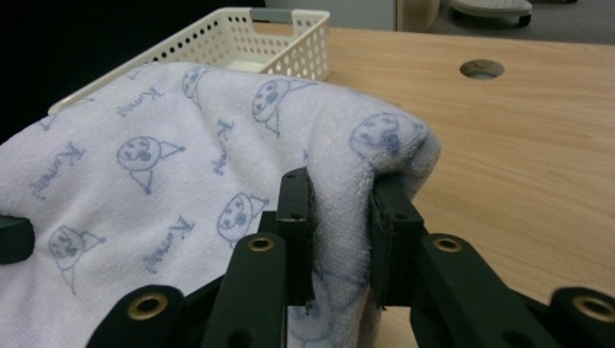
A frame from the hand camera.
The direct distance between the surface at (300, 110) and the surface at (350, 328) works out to 70 mm.
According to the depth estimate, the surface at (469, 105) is 346 mm from the camera.
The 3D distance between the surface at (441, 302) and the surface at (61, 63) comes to 1277 mm.
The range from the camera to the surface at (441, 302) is 58 mm.
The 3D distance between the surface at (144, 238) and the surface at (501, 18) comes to 1958 mm.
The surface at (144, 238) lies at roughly 117 mm from the camera.
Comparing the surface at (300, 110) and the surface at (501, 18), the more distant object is the surface at (501, 18).
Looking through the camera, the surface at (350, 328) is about 83 mm away.
